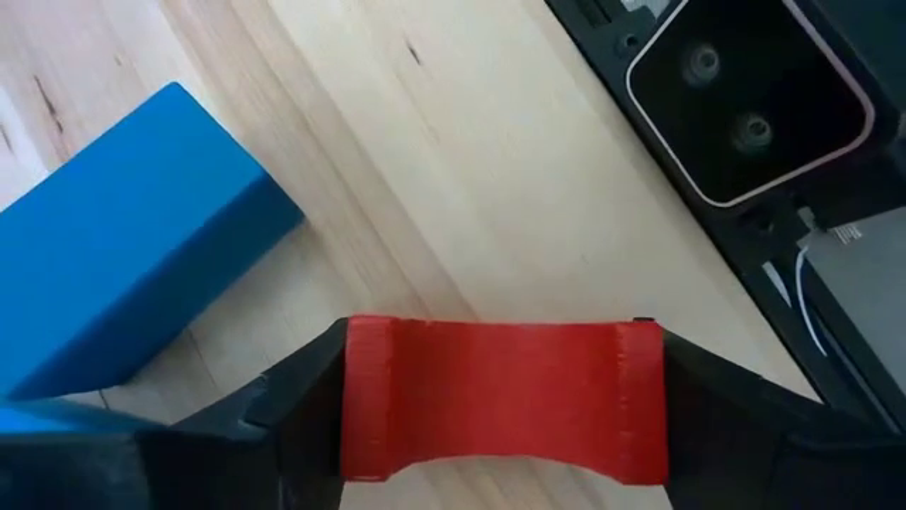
### Leave the leftmost of the two items and take the other. Which one gets taken, the blue block at (135, 242) or the red arched block at (504, 397)?
[A] the red arched block [B] the blue block
A

### Would a sideways shift to the camera's left take the gripper toward or away from the blue block at (135, 242)?
[A] away from [B] toward
B

